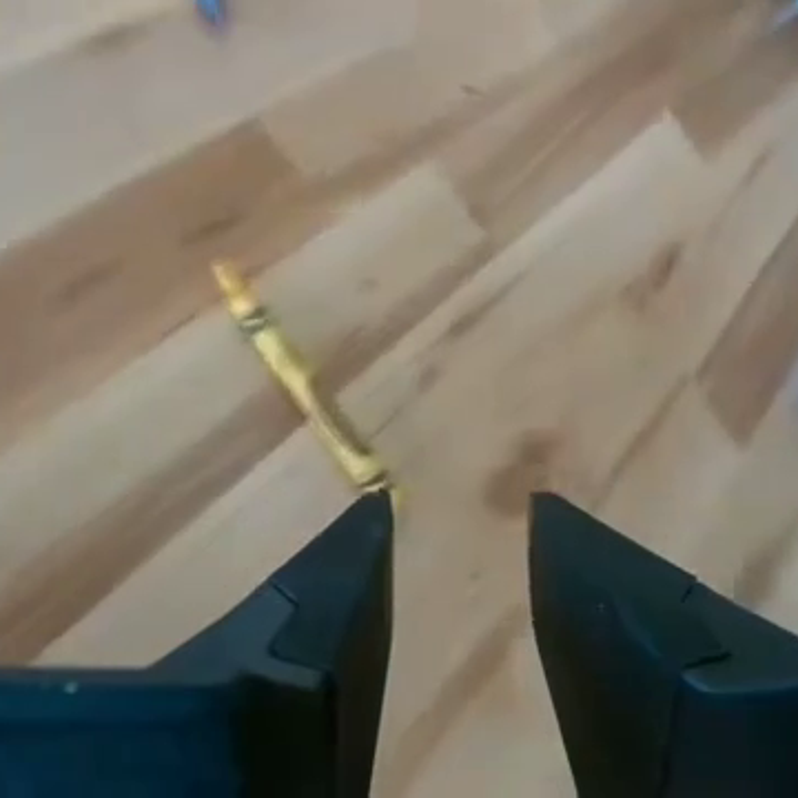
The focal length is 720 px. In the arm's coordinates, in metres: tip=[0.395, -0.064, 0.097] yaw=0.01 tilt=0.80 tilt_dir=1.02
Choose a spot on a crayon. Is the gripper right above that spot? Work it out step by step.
Crayon: pixel (291, 377)
Going straight down, the gripper lands at: (253, 576)
Gap right in the image ≈ 0.007 m
Gap up in the image ≈ 0.058 m
Image right, in the arm's axes = (cos(yaw), sin(yaw)) = (cos(0.01), sin(0.01)) = (1.000, 0.010)
Image up, in the arm's axes = (-sin(yaw), cos(yaw)) = (-0.010, 1.000)
Move = gap right × image right + gap up × image up = 0.007 × (1.000, 0.010) + 0.058 × (-0.010, 1.000) = (0.006, 0.058) m
Goal = tip + move = (0.395, -0.064) + (0.006, 0.058) = (0.401, -0.006) m
Length of the move = √(0.006² + 0.058²) = 0.058 m
Lined up (within 0.02 m)? 0.058 ≥ 0.02, so no
